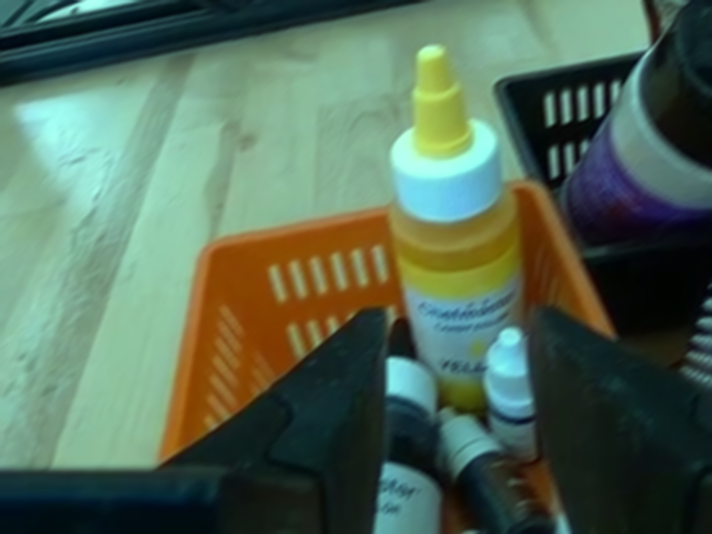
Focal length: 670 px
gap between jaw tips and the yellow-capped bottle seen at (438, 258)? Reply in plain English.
Close to 0.063 metres.
